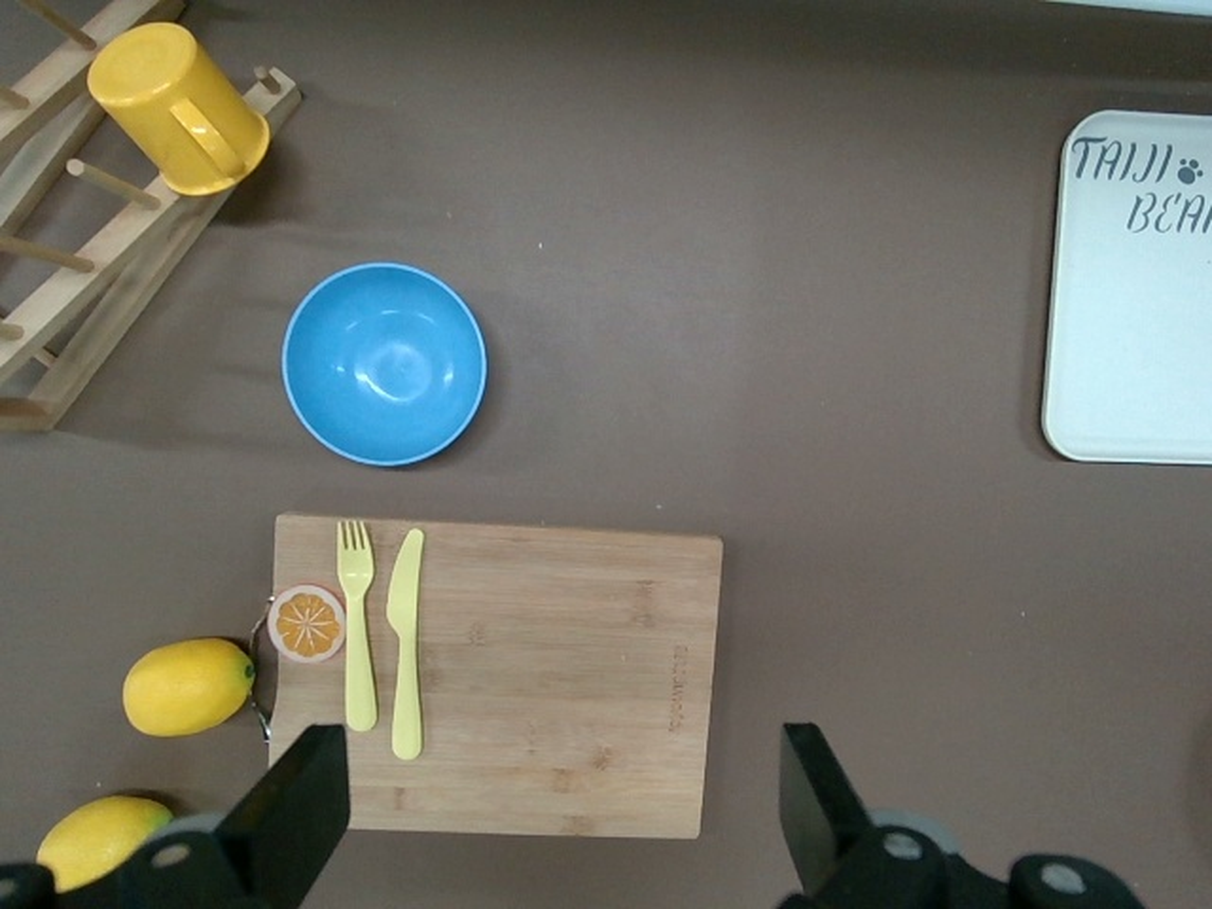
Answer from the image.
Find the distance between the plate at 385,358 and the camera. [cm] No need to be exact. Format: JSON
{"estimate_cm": 52}
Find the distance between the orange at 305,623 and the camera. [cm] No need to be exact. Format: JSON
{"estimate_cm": 53}
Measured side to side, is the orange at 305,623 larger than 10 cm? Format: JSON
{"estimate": false}
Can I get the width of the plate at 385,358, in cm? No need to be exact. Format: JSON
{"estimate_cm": 13}
